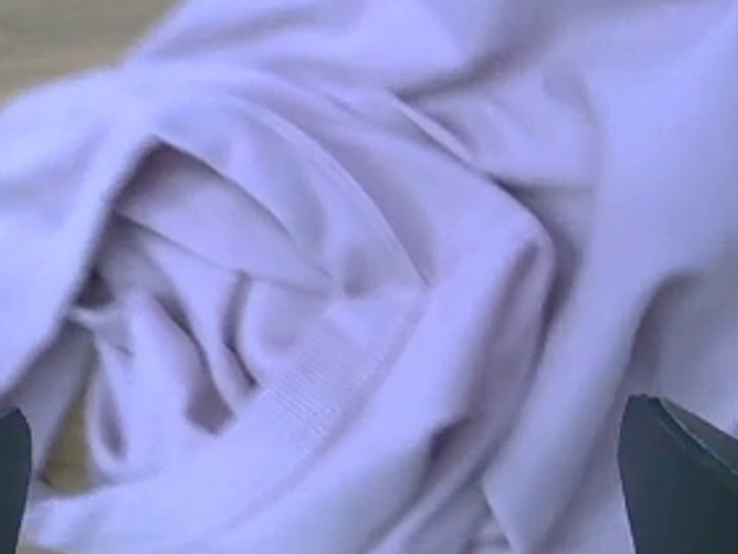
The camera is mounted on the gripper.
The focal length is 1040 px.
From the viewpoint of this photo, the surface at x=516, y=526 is 29.1 centimeters away.
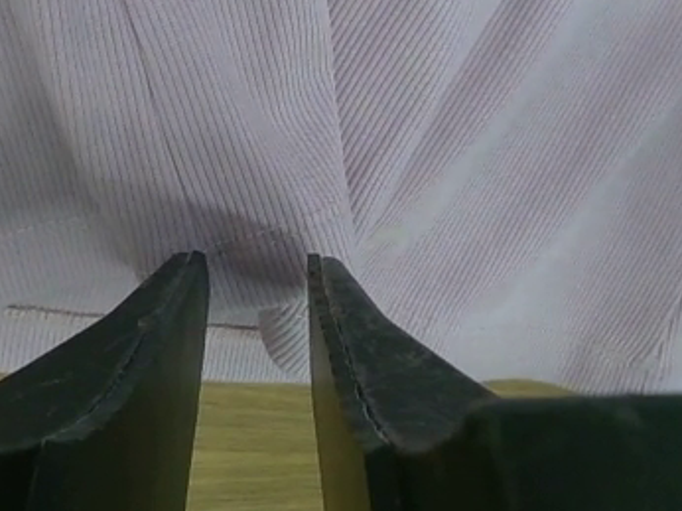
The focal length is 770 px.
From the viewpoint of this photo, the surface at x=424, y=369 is 9.1 centimeters away.
